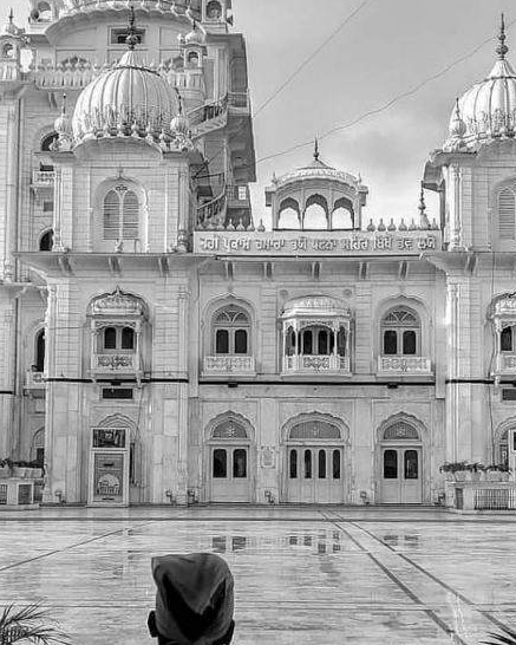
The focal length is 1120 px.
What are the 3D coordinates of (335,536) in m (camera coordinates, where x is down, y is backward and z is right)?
(3.38, -17.52, 1.23)

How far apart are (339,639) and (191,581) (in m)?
5.47

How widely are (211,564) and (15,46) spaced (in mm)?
34866

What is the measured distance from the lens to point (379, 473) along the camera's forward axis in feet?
97.3

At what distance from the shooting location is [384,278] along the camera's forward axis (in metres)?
30.3

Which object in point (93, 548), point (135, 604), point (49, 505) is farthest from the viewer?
point (49, 505)

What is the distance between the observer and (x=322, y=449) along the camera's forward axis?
29.8 metres

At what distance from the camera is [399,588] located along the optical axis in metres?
10.5

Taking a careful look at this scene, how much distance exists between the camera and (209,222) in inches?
1229

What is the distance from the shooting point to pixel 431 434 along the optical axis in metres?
29.6

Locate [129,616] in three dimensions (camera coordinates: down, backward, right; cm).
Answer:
(223, -845, -98)

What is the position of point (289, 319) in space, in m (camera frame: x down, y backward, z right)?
(-0.08, -29.75, 0.85)

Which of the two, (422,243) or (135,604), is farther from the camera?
(422,243)

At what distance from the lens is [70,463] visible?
28.6 metres

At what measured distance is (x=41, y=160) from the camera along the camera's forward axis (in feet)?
110

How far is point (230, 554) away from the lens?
13.9 meters

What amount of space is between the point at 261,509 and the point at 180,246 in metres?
7.40

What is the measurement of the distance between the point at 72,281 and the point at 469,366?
34.8 ft

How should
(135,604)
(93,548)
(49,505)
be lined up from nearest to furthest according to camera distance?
(135,604) < (93,548) < (49,505)

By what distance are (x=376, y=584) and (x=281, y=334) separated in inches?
765

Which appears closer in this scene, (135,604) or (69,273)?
(135,604)

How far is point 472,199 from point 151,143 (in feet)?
28.4
